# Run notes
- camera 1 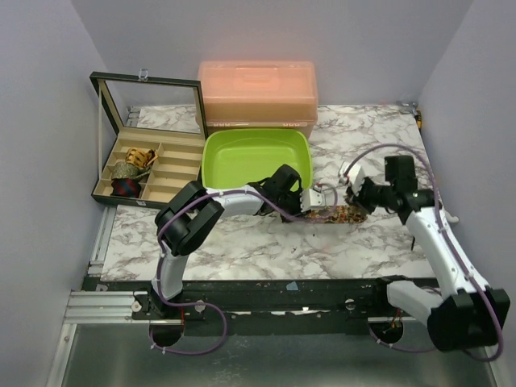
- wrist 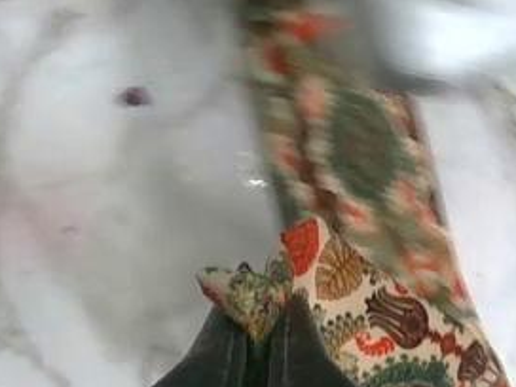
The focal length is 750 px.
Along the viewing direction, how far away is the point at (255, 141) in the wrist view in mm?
approximately 270 millimetres
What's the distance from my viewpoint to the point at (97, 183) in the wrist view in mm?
approximately 258 millimetres
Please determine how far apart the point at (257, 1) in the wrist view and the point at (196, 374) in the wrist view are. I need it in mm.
approximately 184 millimetres
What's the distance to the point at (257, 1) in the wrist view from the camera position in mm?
approximately 261 millimetres
